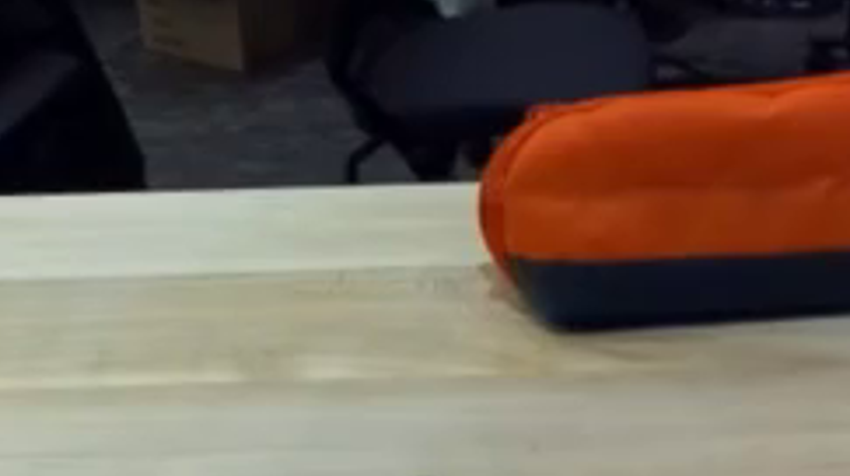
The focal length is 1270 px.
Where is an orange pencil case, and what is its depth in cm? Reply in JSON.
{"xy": [785, 197], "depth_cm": 52.8}
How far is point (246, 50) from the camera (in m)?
2.632
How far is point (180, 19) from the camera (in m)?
2.670
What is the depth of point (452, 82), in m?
1.733
